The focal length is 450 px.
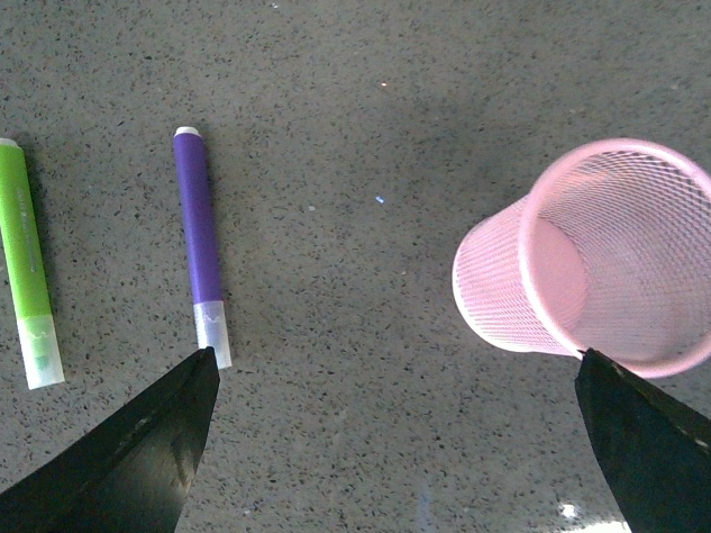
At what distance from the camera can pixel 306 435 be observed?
0.763ft

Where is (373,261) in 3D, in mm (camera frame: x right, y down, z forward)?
(10, -3, 253)

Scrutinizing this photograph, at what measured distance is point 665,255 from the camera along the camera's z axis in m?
0.194

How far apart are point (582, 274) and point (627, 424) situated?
0.185m

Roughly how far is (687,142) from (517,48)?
0.402 ft

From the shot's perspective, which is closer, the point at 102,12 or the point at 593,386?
the point at 593,386

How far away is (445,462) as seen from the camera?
0.774 feet

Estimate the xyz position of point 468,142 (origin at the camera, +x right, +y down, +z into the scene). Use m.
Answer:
(0.068, -0.075, 0.270)

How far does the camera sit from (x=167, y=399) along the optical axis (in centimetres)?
7.8

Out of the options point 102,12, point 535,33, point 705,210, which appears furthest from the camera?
point 535,33

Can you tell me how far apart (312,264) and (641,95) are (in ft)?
0.773

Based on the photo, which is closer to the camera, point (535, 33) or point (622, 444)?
point (622, 444)

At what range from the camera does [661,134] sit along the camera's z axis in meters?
0.281

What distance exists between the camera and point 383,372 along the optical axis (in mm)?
242

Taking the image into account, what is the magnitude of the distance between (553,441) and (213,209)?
0.743 ft

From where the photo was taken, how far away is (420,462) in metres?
0.235

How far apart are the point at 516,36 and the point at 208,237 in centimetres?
22.8

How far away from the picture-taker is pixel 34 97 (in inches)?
9.97

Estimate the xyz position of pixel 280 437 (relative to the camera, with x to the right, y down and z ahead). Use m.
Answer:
(-0.039, 0.089, 0.231)

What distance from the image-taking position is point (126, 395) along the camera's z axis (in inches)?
9.03

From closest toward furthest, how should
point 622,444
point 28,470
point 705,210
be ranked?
point 622,444, point 705,210, point 28,470

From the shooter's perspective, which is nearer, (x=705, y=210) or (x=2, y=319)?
(x=705, y=210)

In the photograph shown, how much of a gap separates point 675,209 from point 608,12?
18.5 centimetres
